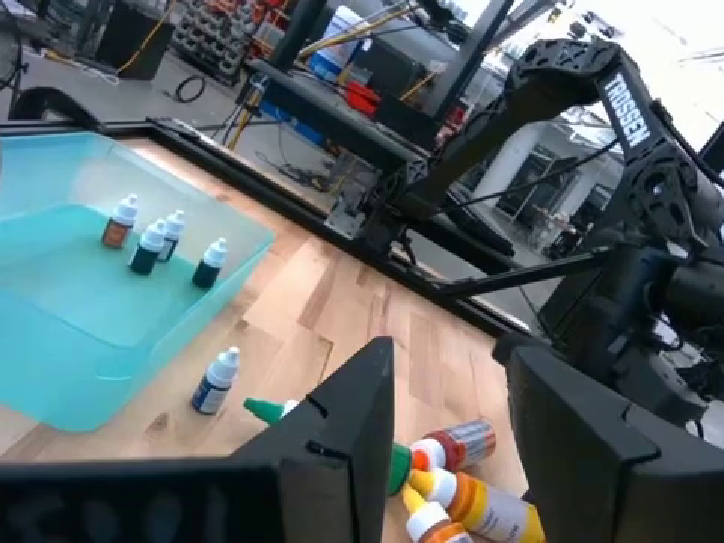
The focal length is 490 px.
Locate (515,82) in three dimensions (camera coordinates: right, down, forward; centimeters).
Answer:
(18.6, -22.9, 57.6)

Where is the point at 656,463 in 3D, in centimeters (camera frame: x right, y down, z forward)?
(3.6, 2.3, 5.5)

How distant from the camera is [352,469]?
0.200 feet

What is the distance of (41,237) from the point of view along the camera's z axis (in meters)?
0.44

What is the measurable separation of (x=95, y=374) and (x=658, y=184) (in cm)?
40.8

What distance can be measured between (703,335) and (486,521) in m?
0.20

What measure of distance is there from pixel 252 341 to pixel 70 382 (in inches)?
6.92

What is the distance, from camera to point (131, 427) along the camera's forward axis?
305mm

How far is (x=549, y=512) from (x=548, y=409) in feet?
0.06

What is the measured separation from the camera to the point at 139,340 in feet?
1.30

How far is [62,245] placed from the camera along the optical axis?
0.44 metres

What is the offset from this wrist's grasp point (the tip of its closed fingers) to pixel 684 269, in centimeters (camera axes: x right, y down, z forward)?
(21.3, -2.2, 22.5)

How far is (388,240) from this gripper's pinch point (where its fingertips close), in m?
0.68

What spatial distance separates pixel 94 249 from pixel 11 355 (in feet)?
0.69

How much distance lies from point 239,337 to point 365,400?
37.7cm

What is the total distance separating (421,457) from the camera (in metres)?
0.36

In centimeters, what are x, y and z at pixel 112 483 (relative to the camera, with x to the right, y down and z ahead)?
(-1.8, 1.6, 3.7)

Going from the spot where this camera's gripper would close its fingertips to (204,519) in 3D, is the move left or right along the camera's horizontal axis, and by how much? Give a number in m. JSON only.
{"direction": "left", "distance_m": 0.033}

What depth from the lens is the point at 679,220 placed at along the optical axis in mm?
344

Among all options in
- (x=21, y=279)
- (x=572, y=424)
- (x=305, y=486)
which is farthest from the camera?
(x=21, y=279)

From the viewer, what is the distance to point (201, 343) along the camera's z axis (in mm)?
402

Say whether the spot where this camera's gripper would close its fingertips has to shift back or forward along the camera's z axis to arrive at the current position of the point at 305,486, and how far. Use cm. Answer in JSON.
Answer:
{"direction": "back", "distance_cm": 6.6}

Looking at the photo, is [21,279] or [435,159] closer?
[21,279]

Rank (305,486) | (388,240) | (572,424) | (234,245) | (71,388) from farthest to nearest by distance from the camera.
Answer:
(388,240) > (234,245) > (71,388) > (572,424) > (305,486)

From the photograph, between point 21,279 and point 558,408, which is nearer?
point 558,408

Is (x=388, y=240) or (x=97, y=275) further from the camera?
(x=388, y=240)

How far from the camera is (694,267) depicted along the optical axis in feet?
1.08
